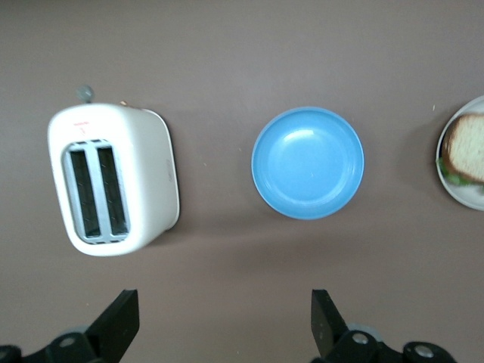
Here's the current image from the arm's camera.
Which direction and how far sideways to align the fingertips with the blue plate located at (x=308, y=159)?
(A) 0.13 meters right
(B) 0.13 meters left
A
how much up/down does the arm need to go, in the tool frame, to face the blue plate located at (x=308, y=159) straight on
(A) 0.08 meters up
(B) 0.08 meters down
A
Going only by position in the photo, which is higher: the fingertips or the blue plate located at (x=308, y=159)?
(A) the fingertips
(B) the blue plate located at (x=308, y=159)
B
